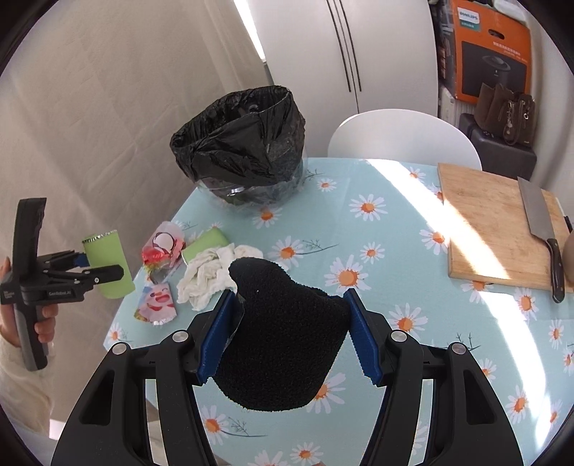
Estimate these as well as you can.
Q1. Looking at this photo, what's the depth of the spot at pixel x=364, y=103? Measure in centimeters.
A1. 106.6 centimeters

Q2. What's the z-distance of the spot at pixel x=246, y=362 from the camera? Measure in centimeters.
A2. 9.2 centimeters

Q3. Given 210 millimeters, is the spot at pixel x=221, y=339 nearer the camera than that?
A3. Yes

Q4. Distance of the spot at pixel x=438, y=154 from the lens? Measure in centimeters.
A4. 37.3 centimeters

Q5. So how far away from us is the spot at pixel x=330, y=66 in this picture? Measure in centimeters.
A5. 94.7 centimeters

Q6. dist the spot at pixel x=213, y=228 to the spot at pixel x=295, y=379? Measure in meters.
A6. 0.334 meters

